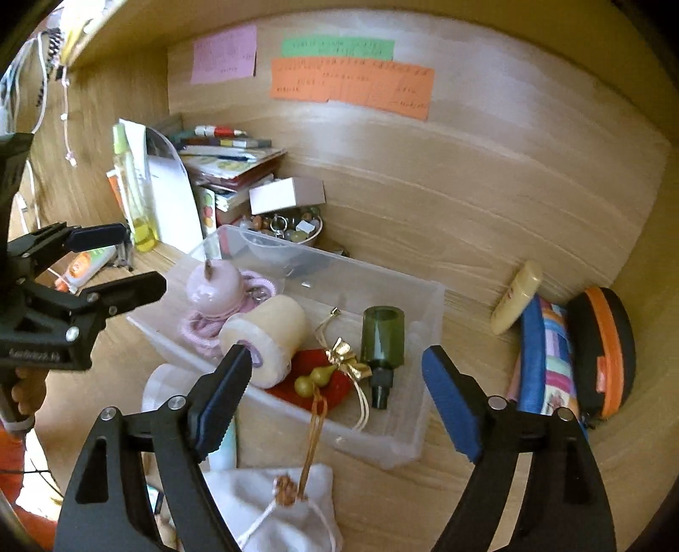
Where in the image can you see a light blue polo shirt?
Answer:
I can't find the light blue polo shirt in this picture.
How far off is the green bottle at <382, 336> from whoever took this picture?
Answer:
Estimated at 22.8 cm.
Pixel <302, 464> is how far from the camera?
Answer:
17.8 cm from the camera.
